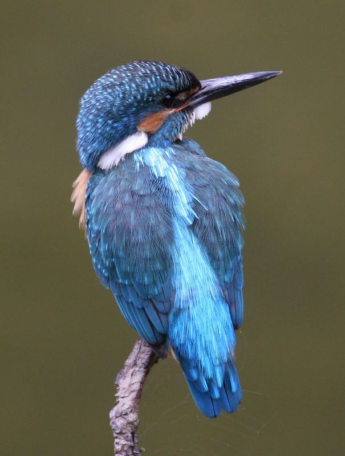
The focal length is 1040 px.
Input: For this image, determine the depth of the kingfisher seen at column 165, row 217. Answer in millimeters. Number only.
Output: 388
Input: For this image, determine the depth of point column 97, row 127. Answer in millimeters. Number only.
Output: 403
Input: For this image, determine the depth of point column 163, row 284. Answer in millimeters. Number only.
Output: 385
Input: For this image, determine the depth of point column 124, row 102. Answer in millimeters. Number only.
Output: 397
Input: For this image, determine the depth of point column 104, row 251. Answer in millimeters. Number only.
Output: 401
